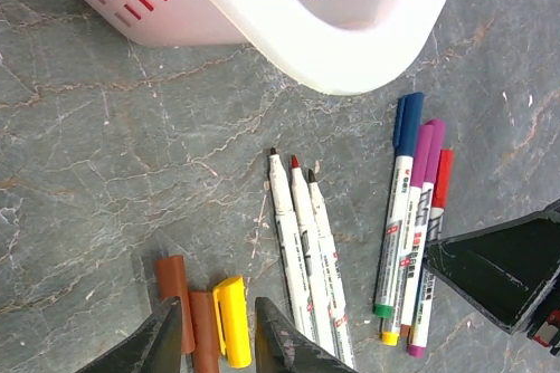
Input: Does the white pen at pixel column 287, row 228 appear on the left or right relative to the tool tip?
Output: Right.
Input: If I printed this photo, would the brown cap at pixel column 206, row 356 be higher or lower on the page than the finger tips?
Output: Lower.
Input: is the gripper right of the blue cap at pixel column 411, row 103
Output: No.
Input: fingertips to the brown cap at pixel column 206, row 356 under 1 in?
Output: No.
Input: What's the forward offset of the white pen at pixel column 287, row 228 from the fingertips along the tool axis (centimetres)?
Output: 6.4 cm.
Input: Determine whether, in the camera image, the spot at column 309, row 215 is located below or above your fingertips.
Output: Above.
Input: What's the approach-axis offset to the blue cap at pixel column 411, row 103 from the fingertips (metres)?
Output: 0.157 m.
